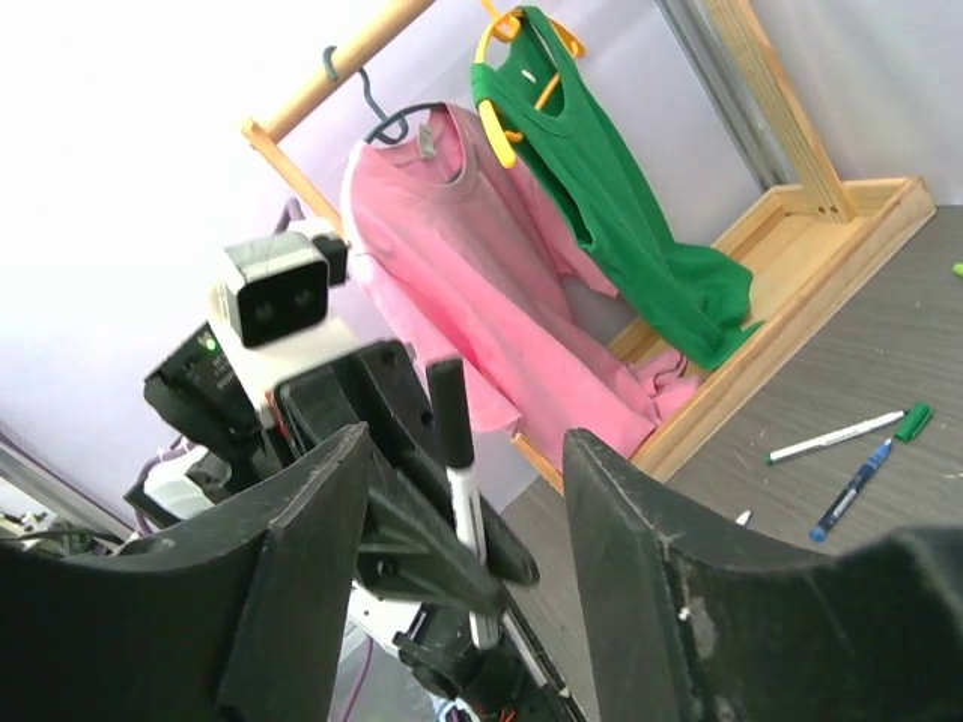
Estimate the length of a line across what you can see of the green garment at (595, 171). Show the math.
True size ≈ 41.8 cm
Edge pixels: (506, 60), (736, 348)
Apparent size = √((736 − 506)² + (348 − 60)²) = 369 px
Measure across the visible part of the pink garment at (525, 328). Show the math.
True size ≈ 42.2 cm
Edge pixels: (377, 149), (628, 453)
Apparent size = √((628 − 377)² + (453 − 149)²) = 394 px
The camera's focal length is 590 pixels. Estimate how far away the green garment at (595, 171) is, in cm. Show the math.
Depth = focal length × true size ÷ apparent size = 590 × 41.8 ÷ 369 = 66.8 cm
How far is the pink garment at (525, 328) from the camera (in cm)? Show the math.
Depth = focal length × true size ÷ apparent size = 590 × 42.2 ÷ 394 = 63.2 cm
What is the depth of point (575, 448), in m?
0.131
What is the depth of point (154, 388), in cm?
30.9
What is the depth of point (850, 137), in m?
0.754
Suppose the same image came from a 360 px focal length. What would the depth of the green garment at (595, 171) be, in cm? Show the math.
Depth = focal length × true size ÷ apparent size = 360 × 41.8 ÷ 369 = 40.8 cm
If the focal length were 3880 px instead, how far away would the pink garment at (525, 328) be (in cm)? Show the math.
Depth = focal length × true size ÷ apparent size = 3880 × 42.2 ÷ 394 = 415.6 cm
